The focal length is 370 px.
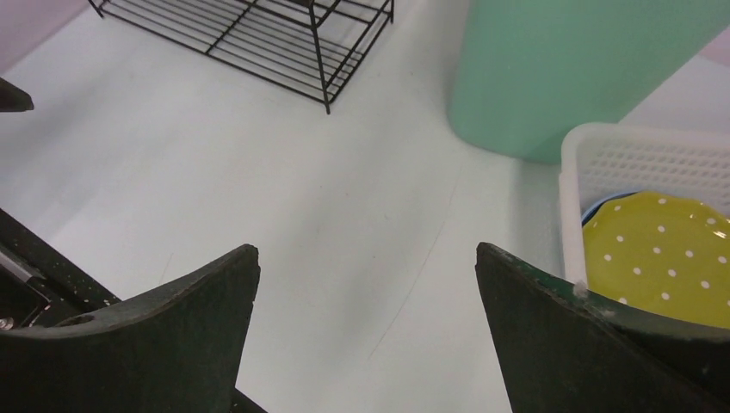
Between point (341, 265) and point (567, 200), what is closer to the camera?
point (567, 200)

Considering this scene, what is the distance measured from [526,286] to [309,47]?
1.764 feet

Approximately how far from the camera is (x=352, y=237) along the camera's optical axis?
435 mm

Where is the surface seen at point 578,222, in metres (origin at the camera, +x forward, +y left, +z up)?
(0.327, -0.188, -0.013)

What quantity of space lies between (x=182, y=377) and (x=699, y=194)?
1.744 ft

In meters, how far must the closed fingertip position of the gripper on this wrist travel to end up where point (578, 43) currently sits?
0.254

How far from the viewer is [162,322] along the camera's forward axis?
3.11 inches

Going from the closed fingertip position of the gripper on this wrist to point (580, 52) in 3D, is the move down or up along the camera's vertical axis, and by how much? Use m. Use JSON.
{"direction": "up", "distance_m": 0.139}

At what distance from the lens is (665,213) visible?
1.343ft

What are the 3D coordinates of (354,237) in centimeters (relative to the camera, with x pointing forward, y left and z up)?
(43.5, 1.6, -3.5)

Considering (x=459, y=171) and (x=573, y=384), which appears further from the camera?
(x=459, y=171)

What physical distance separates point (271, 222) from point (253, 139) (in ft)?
0.402

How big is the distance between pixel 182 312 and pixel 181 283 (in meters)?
0.014

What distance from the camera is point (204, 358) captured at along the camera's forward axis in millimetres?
99

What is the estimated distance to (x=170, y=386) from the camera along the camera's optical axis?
0.082 meters

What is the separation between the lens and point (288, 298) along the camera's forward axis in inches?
16.14

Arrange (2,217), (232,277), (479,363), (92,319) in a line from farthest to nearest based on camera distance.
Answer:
1. (2,217)
2. (479,363)
3. (232,277)
4. (92,319)

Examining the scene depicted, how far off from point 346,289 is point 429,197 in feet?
0.492

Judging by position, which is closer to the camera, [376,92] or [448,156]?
[448,156]

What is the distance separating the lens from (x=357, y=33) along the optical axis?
1.841ft

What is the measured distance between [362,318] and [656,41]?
35.0 centimetres

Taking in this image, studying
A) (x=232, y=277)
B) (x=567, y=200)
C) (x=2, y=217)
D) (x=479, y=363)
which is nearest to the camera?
(x=232, y=277)

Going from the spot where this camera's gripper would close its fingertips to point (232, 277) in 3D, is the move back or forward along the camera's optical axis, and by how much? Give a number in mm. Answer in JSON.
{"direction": "back", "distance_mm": 31}

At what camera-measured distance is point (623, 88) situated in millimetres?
318

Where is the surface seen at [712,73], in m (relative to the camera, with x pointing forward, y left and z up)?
(0.524, -0.492, 0.192)

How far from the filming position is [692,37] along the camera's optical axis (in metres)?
0.264

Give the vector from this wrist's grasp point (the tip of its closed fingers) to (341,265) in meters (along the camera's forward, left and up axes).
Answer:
(0.273, 0.030, -0.048)
